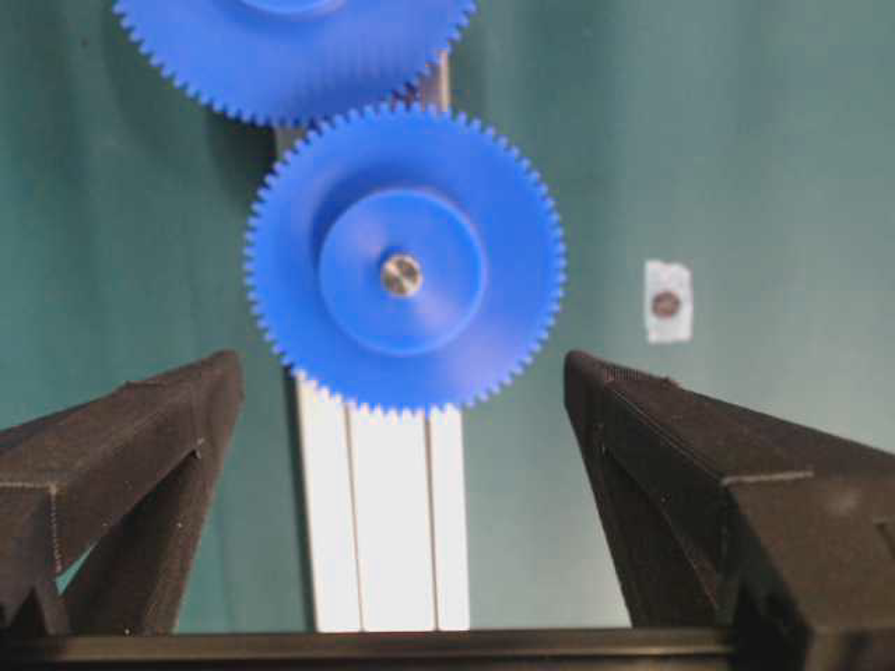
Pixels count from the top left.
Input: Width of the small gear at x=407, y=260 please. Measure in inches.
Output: Just about 4 inches.
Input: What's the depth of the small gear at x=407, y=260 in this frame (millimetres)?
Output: Roughly 264 millimetres.
